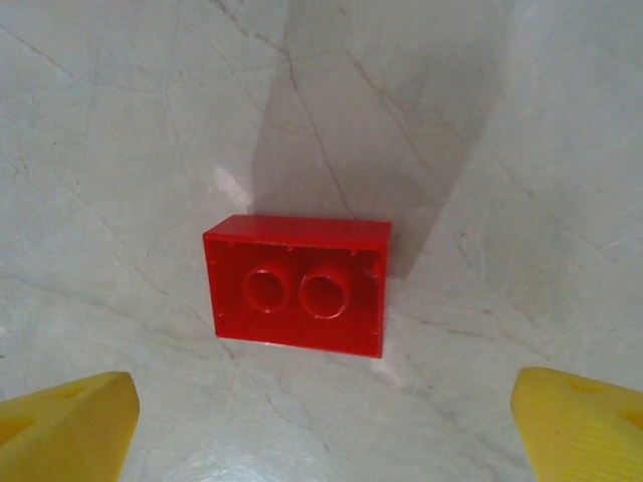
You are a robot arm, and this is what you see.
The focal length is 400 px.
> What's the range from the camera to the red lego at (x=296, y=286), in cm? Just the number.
11.1
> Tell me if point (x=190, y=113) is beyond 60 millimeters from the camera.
yes
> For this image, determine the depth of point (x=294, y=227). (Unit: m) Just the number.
0.109
